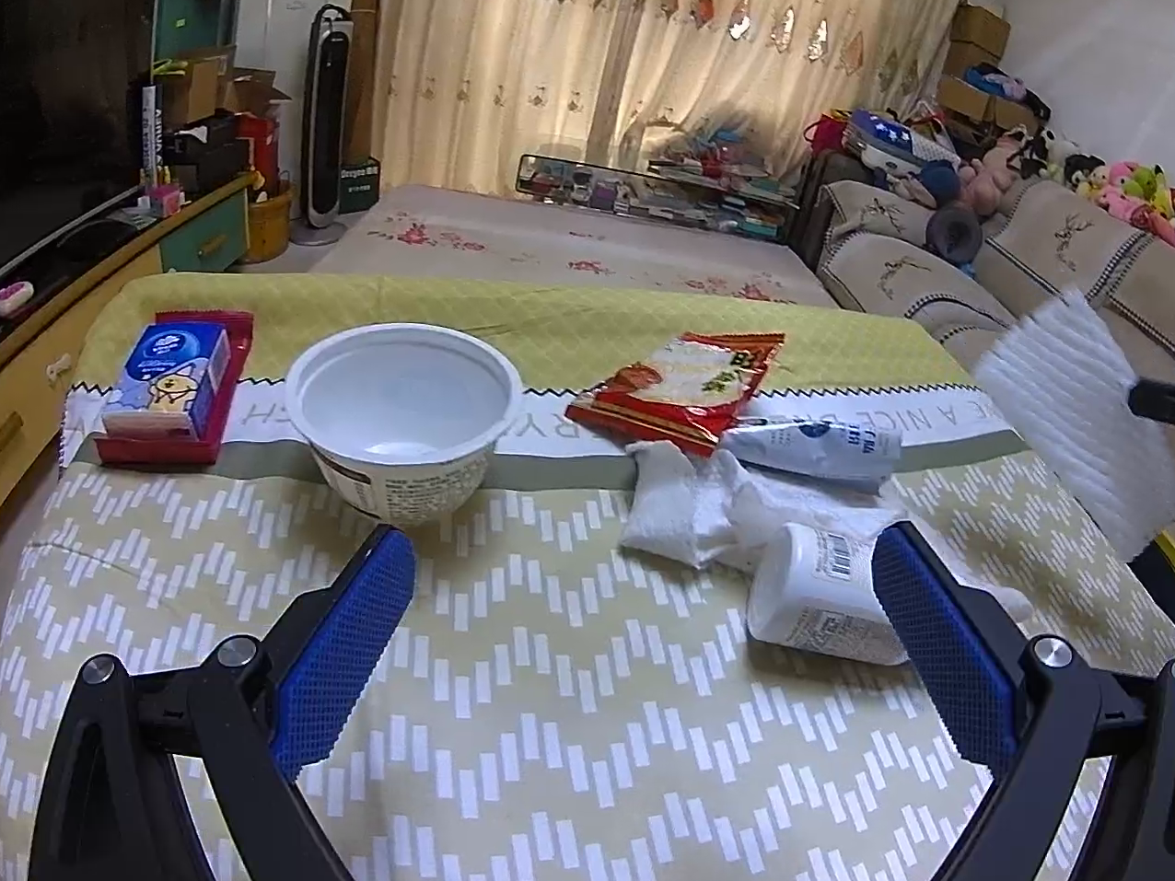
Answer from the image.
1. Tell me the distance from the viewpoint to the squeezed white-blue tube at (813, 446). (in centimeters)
26.3 cm
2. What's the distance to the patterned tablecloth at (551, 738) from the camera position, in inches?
5.8 in
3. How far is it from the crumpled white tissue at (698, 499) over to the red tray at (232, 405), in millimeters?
224 mm
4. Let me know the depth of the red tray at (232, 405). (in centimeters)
22.5 cm
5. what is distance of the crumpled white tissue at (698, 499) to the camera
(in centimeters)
21.8 cm
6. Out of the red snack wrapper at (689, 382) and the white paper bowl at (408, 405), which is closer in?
the white paper bowl
